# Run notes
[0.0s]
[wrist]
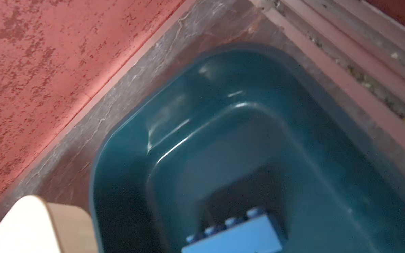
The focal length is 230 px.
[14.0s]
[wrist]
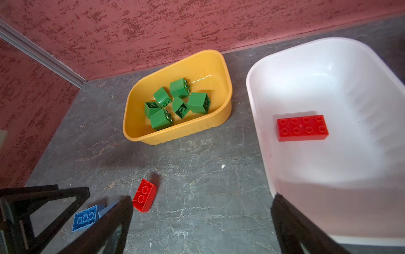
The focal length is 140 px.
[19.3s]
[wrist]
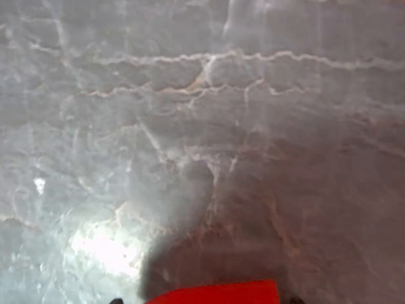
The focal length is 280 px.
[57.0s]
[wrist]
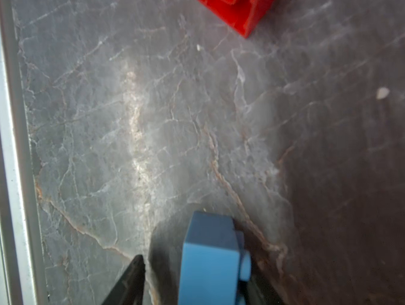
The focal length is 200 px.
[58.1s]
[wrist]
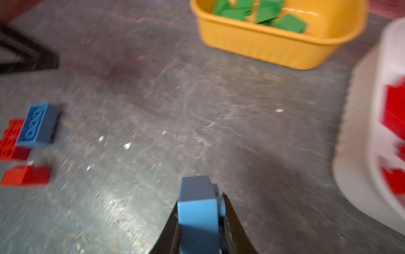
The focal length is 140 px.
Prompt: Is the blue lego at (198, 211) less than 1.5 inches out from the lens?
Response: No

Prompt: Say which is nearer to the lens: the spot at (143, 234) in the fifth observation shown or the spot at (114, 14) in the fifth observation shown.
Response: The spot at (143, 234) in the fifth observation shown

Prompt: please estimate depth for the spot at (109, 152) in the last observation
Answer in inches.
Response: About 8.7 inches

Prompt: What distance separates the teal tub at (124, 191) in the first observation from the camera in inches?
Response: About 7.5 inches

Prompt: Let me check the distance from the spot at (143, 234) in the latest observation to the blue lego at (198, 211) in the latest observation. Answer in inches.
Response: About 6.1 inches

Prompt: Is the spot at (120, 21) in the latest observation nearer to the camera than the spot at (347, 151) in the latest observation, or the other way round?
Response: The spot at (347, 151) in the latest observation

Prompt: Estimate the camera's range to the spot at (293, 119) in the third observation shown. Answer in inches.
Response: About 3.6 inches

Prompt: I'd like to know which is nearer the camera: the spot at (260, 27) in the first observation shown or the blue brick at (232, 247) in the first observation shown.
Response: The blue brick at (232, 247) in the first observation shown

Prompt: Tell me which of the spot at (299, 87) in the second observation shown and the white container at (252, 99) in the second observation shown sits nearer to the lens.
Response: The white container at (252, 99) in the second observation shown

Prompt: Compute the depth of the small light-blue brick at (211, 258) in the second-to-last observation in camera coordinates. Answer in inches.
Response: About 2.7 inches

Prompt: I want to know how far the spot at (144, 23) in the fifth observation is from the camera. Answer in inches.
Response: About 12.9 inches

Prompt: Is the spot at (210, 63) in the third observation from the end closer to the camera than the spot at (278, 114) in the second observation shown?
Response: Yes

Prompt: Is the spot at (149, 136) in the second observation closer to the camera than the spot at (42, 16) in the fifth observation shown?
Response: Yes

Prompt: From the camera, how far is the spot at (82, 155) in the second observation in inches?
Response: About 16.8 inches

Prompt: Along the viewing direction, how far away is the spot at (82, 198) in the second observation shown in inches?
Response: About 7.7 inches

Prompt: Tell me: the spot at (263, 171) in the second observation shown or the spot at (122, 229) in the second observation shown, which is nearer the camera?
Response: The spot at (122, 229) in the second observation shown

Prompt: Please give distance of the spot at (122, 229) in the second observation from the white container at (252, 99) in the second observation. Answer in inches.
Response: About 8.3 inches

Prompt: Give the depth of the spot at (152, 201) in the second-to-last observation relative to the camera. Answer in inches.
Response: About 4.0 inches

